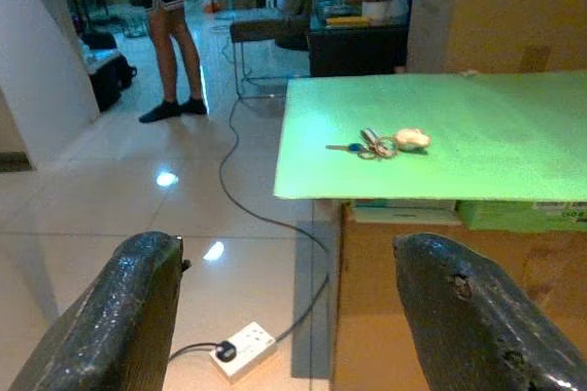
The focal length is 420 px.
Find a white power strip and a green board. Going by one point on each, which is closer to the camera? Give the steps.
White power strip: pixel (254, 345), depth ~ 92.4 cm
Green board: pixel (509, 134), depth ~ 55.0 cm
Depths: 55.0 < 92.4
Answer: green board
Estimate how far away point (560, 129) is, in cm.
55.9
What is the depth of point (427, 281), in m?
0.085
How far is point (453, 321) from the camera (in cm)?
7.4
